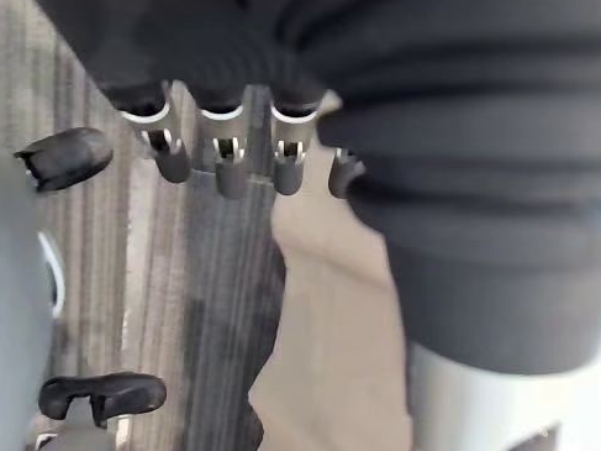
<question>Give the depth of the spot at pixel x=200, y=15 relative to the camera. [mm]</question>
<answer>Approximately 65 millimeters.</answer>
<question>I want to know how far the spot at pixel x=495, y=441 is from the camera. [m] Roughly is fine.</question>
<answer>I'd say 0.06 meters.</answer>
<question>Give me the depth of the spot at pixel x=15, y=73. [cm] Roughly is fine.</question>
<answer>I'd say 51 centimeters.</answer>
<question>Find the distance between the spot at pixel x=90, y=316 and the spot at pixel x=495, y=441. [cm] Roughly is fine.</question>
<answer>It comes to 65 centimeters.</answer>
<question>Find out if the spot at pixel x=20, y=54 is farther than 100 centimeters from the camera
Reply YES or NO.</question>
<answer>NO.</answer>
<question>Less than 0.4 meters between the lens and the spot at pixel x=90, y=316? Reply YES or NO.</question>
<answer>NO.</answer>
